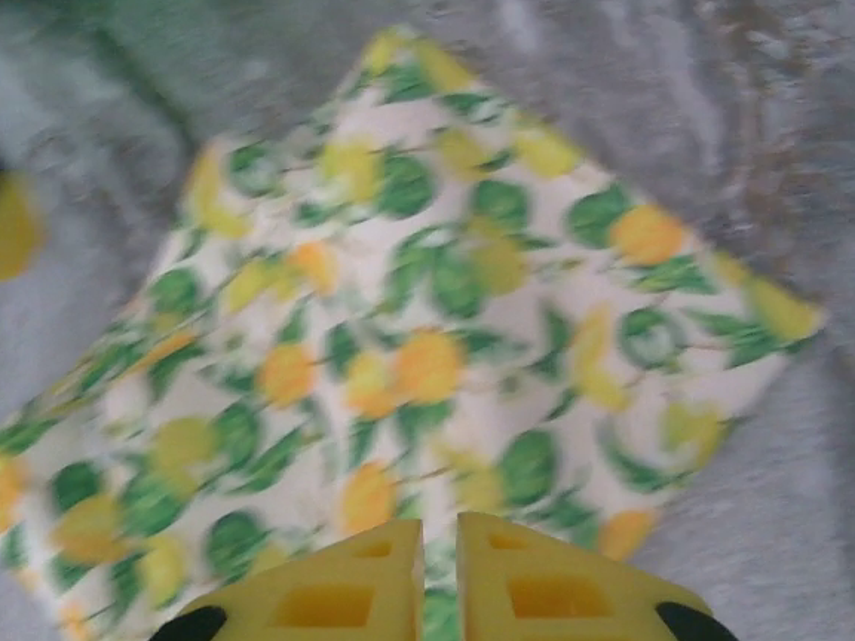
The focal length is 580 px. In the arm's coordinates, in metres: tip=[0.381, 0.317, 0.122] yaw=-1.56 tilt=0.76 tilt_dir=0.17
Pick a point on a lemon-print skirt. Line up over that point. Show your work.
Lemon-print skirt: at (407, 309)
Where the gripper would land: (485, 524)
Error right in the picture ≈ -0.017 m
Error up in the picture ≈ 0.061 m
Picture right, in the arm's axes = (cos(yaw), sin(yaw)) = (cos(-1.56), sin(-1.56)) = (0.011, -1.000)
Picture up, in the arm's axes = (-sin(yaw), cos(yaw)) = (1.000, 0.011)
Move = error right · picture right + error up · picture up = -0.017 · (0.011, -1.000) + 0.061 · (1.000, 0.011) = (0.061, 0.018) m
Goal = tip + move = (0.381, 0.317) + (0.061, 0.018) = (0.442, 0.335) m
Length of the move = √(0.061² + 0.018²) = 0.064 m
Already lined up (within 0.02 m)? 0.064 ≥ 0.02, so no
